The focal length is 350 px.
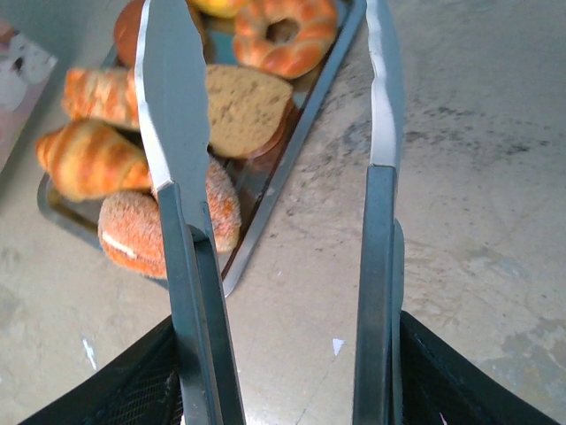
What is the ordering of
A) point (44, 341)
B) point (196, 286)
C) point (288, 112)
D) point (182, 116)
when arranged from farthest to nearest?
1. point (44, 341)
2. point (288, 112)
3. point (182, 116)
4. point (196, 286)

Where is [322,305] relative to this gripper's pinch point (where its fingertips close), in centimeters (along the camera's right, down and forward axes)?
(3.2, 4.8, 19.7)

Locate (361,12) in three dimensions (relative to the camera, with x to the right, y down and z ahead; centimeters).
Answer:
(7.5, -18.9, 32.8)

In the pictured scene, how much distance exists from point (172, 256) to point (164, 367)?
25 mm

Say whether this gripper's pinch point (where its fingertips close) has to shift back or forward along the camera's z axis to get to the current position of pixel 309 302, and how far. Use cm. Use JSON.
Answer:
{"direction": "forward", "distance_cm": 20.0}

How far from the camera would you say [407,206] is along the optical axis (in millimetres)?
292

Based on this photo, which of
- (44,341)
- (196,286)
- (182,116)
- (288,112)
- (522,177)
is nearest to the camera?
(196,286)

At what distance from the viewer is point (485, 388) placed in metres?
0.057

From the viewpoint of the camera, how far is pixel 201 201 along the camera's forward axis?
0.325 ft

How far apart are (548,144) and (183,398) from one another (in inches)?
12.65

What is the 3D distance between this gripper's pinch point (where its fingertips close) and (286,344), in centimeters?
21.4

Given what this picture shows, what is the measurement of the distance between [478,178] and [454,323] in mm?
118

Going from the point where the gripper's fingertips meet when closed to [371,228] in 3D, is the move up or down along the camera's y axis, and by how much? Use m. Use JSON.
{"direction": "up", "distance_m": 0.028}

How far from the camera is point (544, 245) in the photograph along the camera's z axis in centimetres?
26.2

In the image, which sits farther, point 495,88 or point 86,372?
point 86,372

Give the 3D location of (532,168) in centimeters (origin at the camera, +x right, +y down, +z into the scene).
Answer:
(19.9, -3.3, 27.4)

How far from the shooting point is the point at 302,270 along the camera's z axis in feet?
0.994

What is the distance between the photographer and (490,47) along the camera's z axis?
30.1 centimetres

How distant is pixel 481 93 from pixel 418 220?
0.123 metres

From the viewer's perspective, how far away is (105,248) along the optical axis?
303 mm

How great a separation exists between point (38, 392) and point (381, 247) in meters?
0.410

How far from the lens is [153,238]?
0.289 m

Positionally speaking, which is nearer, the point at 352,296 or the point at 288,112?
the point at 352,296

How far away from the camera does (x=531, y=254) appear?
26.3 centimetres

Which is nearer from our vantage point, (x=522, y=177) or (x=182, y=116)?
(x=182, y=116)

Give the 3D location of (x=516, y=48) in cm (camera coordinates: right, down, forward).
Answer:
(20.2, -14.0, 29.6)

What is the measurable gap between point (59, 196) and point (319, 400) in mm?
341
